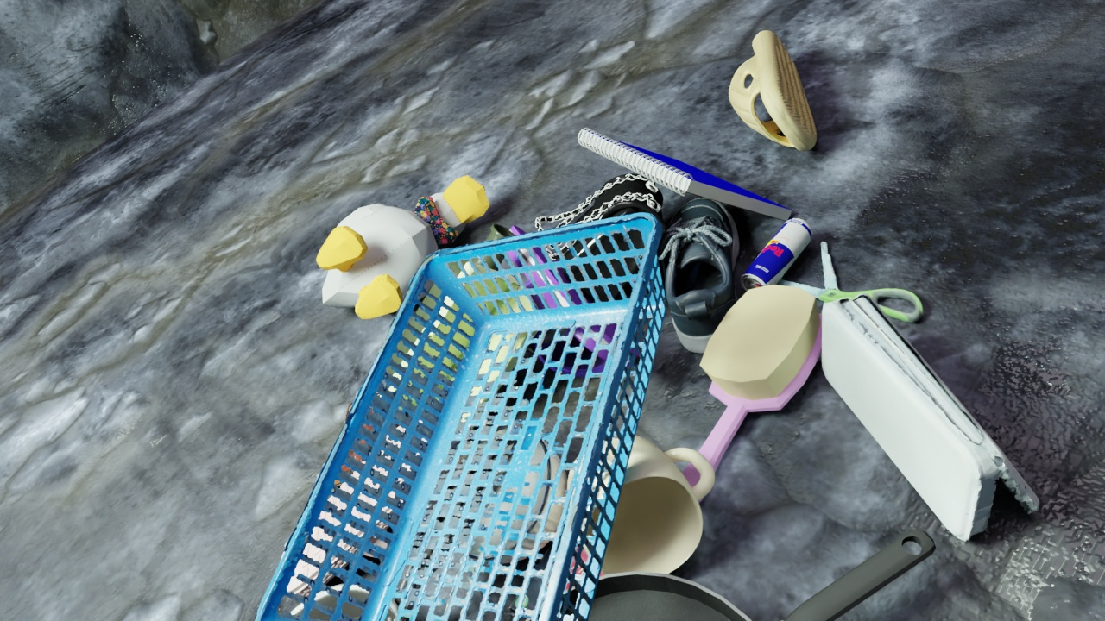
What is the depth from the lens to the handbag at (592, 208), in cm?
87.1
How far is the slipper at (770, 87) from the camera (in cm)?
101.4
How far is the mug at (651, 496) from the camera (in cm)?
64.7
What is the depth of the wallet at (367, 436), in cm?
87.9
